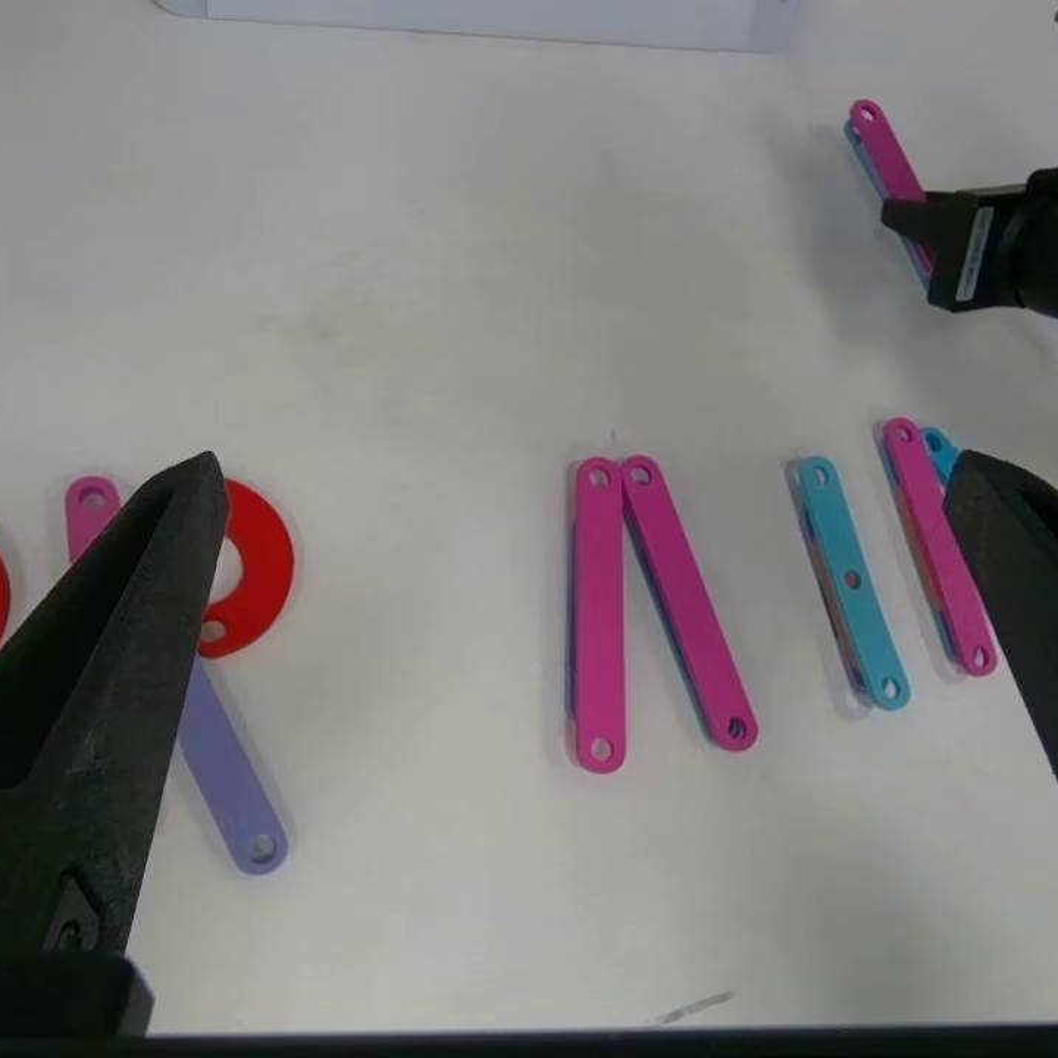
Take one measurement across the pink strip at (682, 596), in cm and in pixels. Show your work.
Physical size ≈ 13.0 cm
Opposite edges: (630, 457), (740, 750)
Apparent size = sqrt((740 - 630)^2 + (750 - 457)^2) = 313 px
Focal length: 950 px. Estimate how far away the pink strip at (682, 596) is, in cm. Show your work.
Distance from the camera = focal length * physical size / apparent size = 950 * 13.0 / 313 = 39.5 cm
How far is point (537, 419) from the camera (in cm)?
41.1
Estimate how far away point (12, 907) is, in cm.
6.6
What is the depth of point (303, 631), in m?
0.35
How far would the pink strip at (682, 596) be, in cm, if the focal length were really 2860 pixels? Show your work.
Distance from the camera = focal length * physical size / apparent size = 2860 * 13.0 / 313 = 118.8 cm
